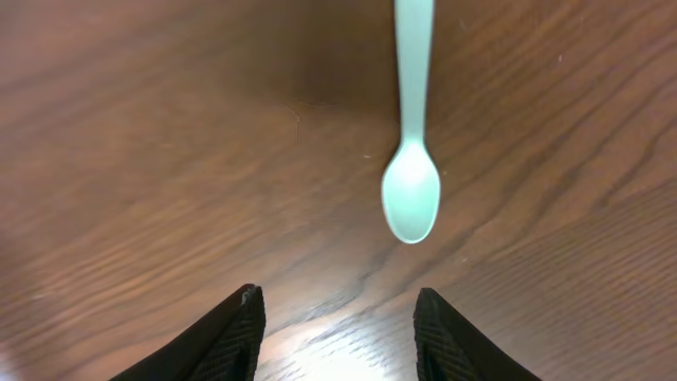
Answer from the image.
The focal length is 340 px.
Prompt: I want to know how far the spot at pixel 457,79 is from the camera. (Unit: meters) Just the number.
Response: 0.204

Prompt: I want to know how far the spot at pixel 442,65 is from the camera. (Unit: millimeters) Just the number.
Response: 204

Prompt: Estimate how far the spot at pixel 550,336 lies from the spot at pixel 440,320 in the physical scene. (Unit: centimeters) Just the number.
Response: 17.6

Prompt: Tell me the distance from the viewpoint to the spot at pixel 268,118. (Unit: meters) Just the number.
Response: 0.211

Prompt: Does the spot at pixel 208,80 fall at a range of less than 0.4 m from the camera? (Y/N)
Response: Y.

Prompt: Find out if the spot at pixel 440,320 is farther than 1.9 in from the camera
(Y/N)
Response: Y.

